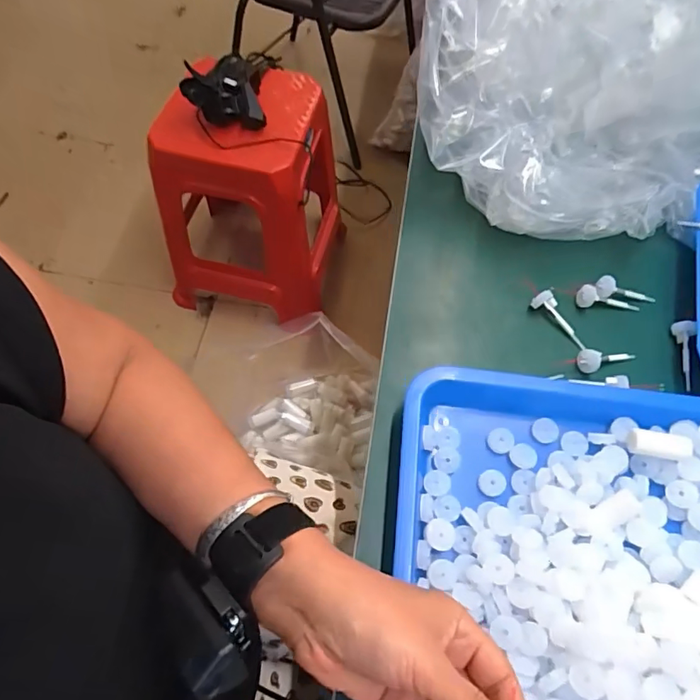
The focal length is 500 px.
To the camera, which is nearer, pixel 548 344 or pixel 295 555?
pixel 295 555

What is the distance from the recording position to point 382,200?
1577 millimetres

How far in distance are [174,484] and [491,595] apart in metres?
0.230

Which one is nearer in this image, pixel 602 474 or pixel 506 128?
pixel 602 474

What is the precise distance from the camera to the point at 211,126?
95.1cm

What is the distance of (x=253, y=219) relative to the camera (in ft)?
4.601

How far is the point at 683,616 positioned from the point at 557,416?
16.2 cm

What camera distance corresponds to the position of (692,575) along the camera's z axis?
0.351m

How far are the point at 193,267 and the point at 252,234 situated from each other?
1.040 ft

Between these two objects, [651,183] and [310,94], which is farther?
[310,94]

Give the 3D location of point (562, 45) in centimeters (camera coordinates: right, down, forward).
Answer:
(21.7, -31.1, 52.9)

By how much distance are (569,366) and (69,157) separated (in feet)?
5.909

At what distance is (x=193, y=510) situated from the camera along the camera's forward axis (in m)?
0.292

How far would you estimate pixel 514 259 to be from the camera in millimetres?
511

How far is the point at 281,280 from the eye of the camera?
1157 mm

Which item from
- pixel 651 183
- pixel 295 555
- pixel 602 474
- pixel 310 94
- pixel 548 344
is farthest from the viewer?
pixel 310 94

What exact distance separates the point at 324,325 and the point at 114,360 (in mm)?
340

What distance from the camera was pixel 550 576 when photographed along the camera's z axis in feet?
1.129

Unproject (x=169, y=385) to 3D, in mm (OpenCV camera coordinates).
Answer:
(-120, 23, 323)

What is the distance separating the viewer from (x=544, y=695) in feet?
1.003

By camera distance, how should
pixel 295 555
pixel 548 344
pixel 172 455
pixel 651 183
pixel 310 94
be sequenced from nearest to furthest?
pixel 295 555 → pixel 172 455 → pixel 548 344 → pixel 651 183 → pixel 310 94

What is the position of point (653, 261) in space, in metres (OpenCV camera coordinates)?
(0.297, -0.086, 0.501)

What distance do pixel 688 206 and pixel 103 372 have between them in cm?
56.0
